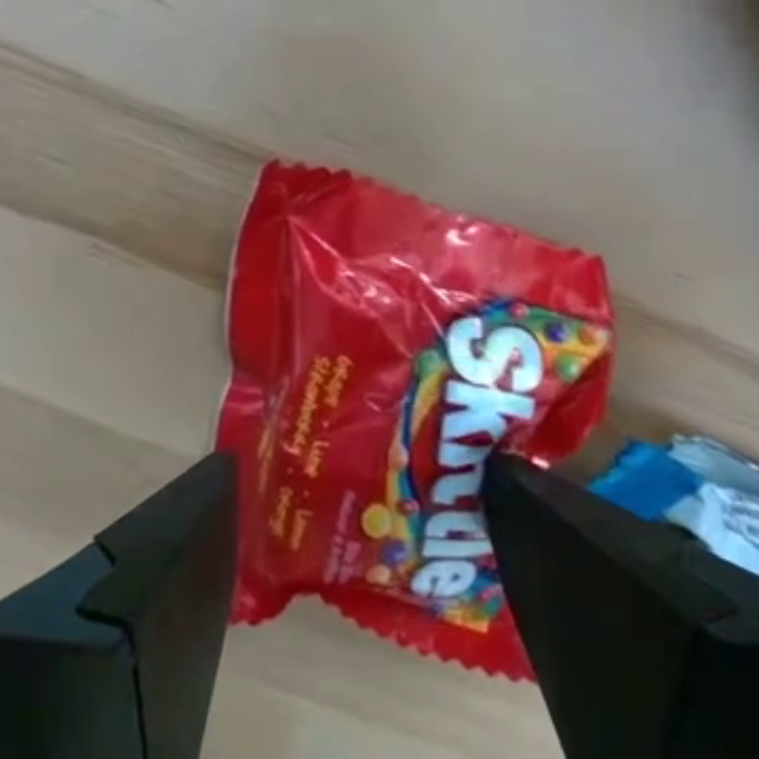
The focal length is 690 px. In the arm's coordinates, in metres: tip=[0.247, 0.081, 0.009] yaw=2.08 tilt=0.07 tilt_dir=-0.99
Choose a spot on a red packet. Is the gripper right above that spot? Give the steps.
Red packet: pixel (420, 319)
Where the gripper would land: (383, 491)
Error right in the picture ≈ 0.004 m
Error up in the picture ≈ 0.028 m
Picture right, in the arm's axes = (cos(yaw), sin(yaw)) = (cos(2.08), sin(2.08)) = (-0.487, 0.873)
Picture up, in the arm's axes = (-sin(yaw), cos(yaw)) = (-0.873, -0.487)
Move = error right × picture right + error up × picture up = 0.004 × (-0.487, 0.873) + 0.028 × (-0.873, -0.487) = (-0.026, -0.010) m
Goal = tip + move = (0.247, 0.081) + (-0.026, -0.010) = (0.221, 0.071) m
Length of the move = √((-0.026)² + (-0.010)²) = 0.028 m
Lined up (within 0.02 m)? 0.028 ≥ 0.02, so no
